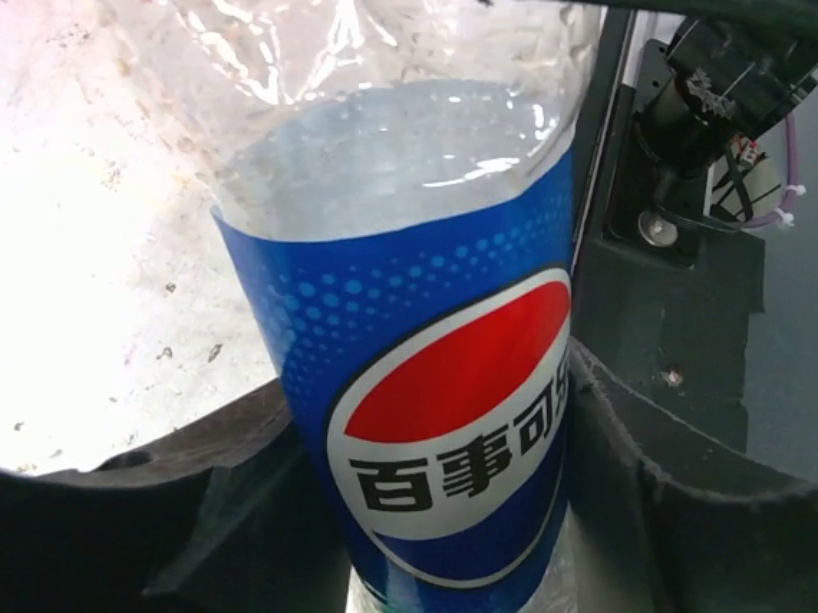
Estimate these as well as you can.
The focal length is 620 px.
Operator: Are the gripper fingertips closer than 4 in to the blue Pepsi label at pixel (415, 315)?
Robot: Yes
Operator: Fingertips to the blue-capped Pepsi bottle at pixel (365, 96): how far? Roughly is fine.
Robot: 9 cm
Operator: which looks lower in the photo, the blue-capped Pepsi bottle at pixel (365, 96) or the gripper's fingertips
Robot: The gripper's fingertips
